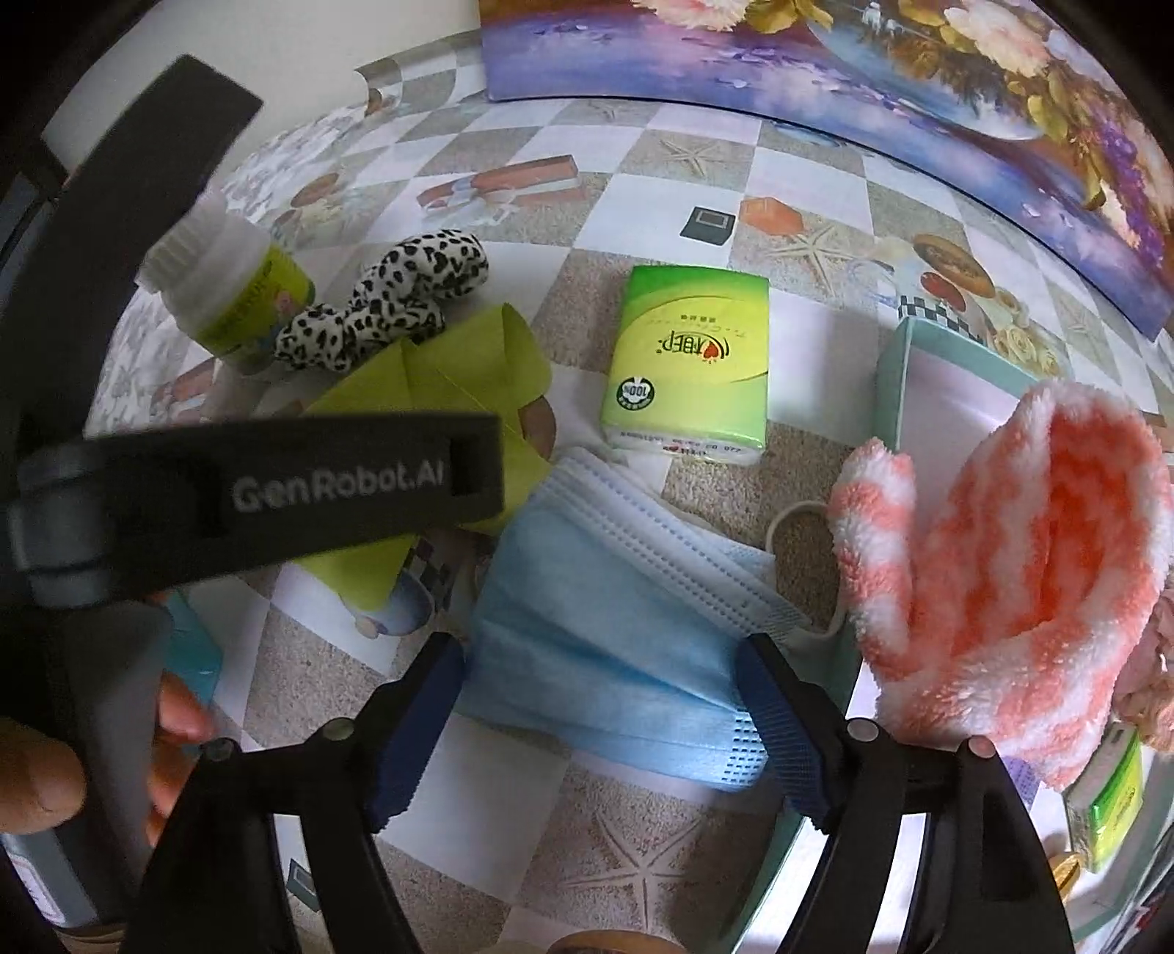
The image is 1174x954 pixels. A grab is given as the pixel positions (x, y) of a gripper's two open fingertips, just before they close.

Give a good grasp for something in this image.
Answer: [[586, 359], [791, 386]]

